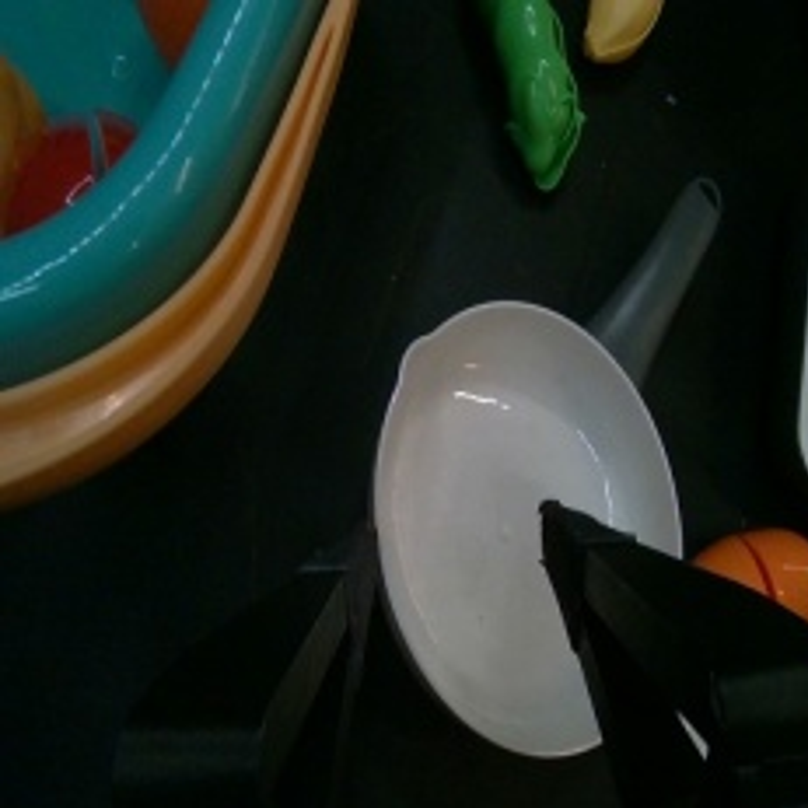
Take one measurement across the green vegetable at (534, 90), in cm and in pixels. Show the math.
True span: about 3.3 cm
Endpoints: (508, 97), (576, 80)
Apparent span = sqrt((576 - 508)^2 + (97 - 80)^2) = 70 px
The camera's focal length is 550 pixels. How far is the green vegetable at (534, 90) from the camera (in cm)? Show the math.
Distance = focal length * true span / apparent span = 550 * 3.3 / 70 = 25.9 cm
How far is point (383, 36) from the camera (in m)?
0.26
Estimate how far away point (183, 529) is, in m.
0.20
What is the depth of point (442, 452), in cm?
22.3
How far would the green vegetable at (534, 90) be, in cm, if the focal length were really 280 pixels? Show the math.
Distance = focal length * true span / apparent span = 280 * 3.3 / 70 = 13.2 cm
